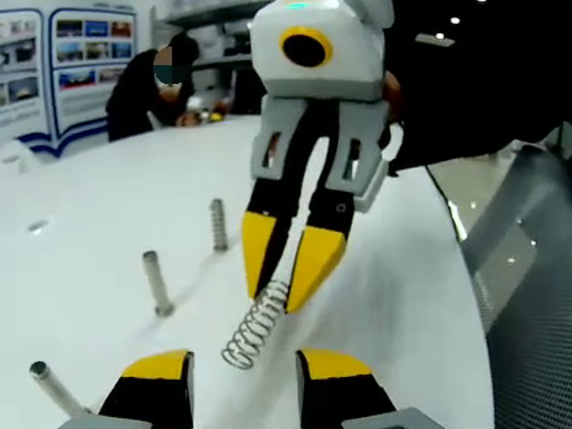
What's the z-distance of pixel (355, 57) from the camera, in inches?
5.0 inches.
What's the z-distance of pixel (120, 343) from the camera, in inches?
6.7 inches.
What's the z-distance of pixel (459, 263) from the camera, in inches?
11.3 inches.
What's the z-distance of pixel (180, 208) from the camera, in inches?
15.7 inches.
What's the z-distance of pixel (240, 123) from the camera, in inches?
53.2 inches.
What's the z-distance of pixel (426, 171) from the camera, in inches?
25.4 inches.
